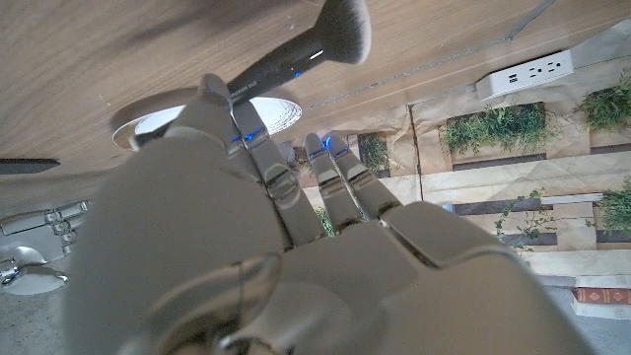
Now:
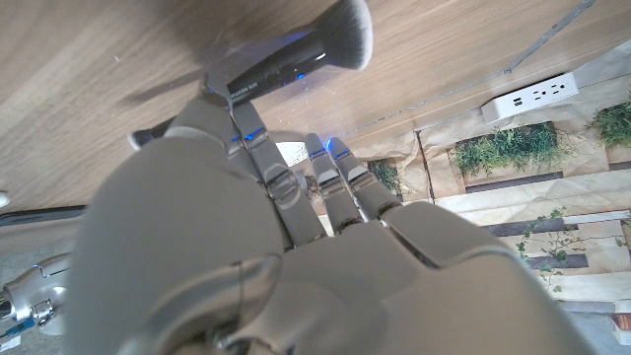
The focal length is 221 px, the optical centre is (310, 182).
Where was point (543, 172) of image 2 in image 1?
[528, 153]
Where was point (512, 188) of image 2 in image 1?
[496, 168]
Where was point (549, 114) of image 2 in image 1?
[541, 95]
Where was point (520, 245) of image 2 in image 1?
[498, 222]
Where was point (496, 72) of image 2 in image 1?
[497, 38]
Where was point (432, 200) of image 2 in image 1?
[419, 177]
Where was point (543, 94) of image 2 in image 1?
[539, 71]
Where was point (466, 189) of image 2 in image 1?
[453, 167]
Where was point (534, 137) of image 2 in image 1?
[524, 117]
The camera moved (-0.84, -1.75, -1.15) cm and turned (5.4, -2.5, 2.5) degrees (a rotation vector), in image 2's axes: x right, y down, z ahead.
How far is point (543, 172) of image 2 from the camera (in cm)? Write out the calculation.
In image 1: (528, 153)
Lens distortion: small
Without the rotation = (528, 153) rotated by (-5.4, 2.5, -2.5) degrees = (544, 163)
Parallax in y = 163 - 172 = -9 px, too small to triangulate
Depth by eye: about 52.9 cm
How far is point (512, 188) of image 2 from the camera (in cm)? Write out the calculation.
In image 1: (496, 168)
Lens distortion: small
Without the rotation = (496, 168) rotated by (-5.4, 2.5, -2.5) degrees = (512, 180)
Parallax in y = 180 - 188 = -8 px, too small to triangulate
Depth by eye: about 54.4 cm
